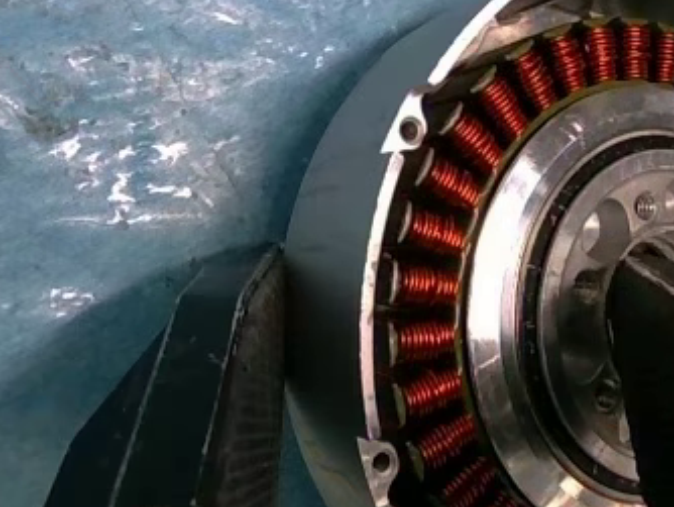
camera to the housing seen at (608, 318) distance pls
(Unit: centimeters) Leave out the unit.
10.3
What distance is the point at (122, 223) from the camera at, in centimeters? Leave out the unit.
9.8
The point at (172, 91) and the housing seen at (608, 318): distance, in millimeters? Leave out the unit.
63
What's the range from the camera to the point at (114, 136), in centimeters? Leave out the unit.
9.7
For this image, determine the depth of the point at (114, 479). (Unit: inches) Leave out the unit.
2.5
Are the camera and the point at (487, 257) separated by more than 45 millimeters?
Yes
